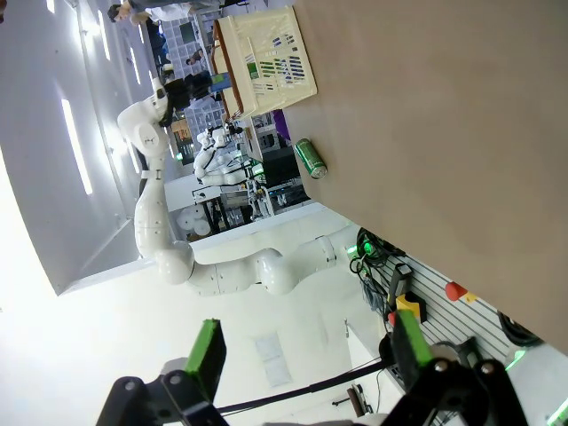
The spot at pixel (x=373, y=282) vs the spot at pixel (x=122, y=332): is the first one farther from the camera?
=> Nope
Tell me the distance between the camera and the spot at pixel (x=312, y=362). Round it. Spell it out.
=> Two hundred thirty-five centimetres
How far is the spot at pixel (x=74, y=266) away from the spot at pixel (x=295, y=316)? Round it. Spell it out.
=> One hundred seventy-six centimetres
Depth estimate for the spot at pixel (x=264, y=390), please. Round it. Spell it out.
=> Two hundred thirty-five centimetres
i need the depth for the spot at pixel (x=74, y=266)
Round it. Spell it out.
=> Two hundred thirteen centimetres
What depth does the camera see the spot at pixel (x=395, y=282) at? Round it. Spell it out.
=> Eighty-seven centimetres
